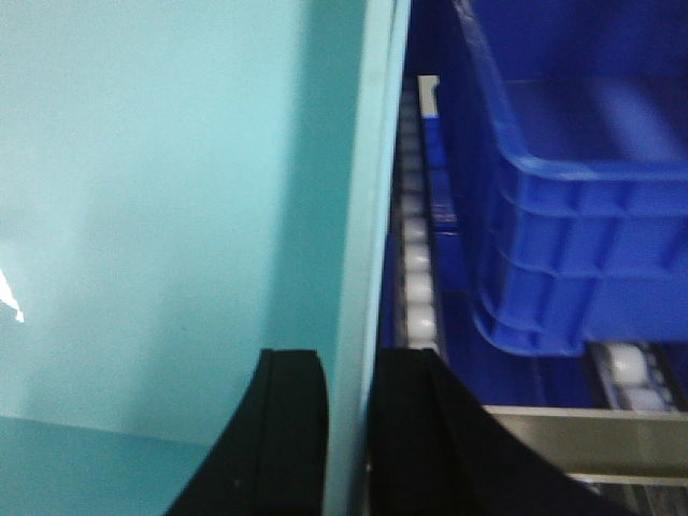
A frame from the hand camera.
Distance from camera to the dark blue crate at (x=570, y=215): does it exceed 60 cm?
Answer: No
Estimate how far from the lens the spot at pixel (x=168, y=133) is.
Answer: About 21.3 cm
What's the depth to the spot at pixel (x=242, y=62)?
Answer: About 20.9 cm
